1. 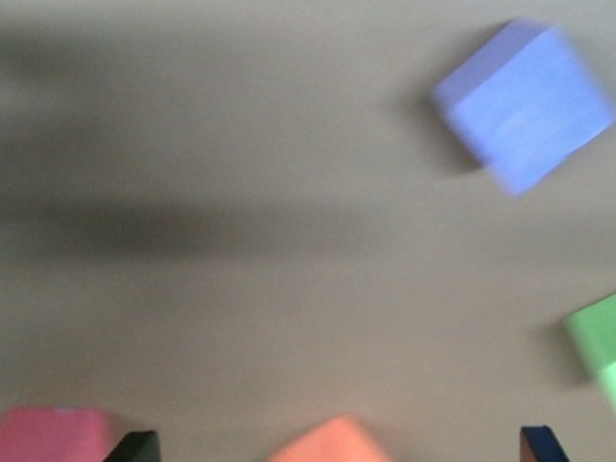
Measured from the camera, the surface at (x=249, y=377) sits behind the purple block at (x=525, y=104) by 135 mm.
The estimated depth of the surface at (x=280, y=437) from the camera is 431 mm.
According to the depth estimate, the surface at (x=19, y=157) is 361 mm from the camera.
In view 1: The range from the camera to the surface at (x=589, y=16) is 312 mm.
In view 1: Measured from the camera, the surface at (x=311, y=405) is 419 mm away.
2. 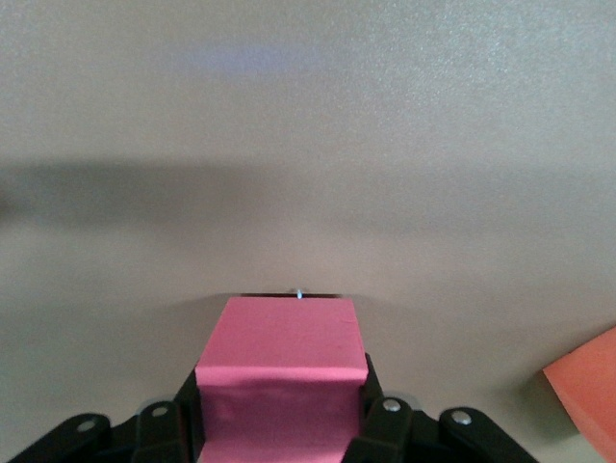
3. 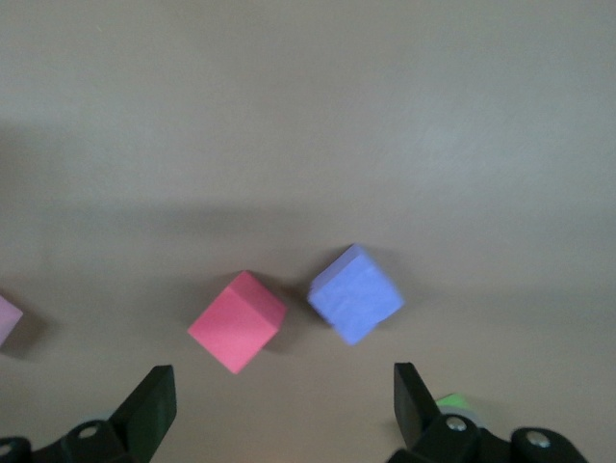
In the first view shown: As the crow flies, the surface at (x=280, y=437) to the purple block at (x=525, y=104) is 281 mm.
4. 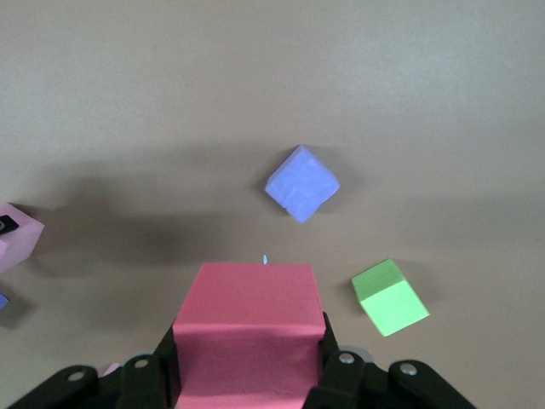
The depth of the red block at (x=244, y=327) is 121 mm.
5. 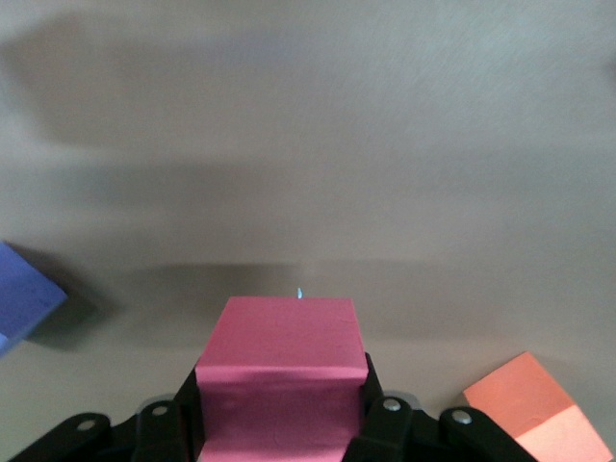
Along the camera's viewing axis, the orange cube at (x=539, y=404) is 260 mm out.
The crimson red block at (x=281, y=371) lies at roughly 122 mm from the camera.
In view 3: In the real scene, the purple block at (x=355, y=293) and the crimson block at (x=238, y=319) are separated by 104 mm, point to point.
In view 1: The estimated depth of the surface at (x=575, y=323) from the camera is 374 mm.
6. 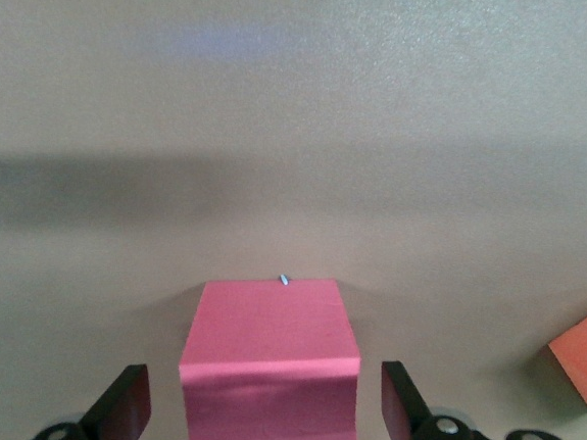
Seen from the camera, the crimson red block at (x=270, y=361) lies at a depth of 122 mm.
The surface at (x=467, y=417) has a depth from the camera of 203 mm.
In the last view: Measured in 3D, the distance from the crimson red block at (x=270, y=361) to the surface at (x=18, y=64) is 142 mm.
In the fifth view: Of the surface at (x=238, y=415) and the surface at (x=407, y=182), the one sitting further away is the surface at (x=407, y=182).
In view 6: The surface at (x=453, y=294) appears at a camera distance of 189 mm.
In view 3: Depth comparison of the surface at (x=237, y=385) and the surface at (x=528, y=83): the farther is the surface at (x=237, y=385).
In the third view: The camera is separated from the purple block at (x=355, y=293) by 318 mm.
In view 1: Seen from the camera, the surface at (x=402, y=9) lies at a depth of 318 mm.
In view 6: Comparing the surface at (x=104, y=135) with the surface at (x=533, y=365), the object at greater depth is the surface at (x=533, y=365).
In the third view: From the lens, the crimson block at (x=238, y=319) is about 322 mm away.
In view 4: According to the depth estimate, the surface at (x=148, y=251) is 453 mm from the camera.
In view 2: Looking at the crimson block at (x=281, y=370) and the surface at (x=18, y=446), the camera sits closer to the crimson block at (x=281, y=370).
